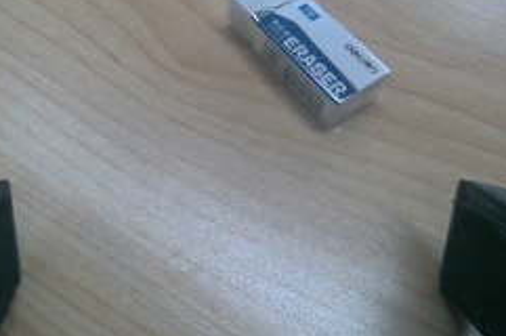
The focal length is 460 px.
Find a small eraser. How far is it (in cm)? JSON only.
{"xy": [324, 61], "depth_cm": 11.1}
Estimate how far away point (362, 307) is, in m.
0.096
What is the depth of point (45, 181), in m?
0.109
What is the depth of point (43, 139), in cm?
11.4
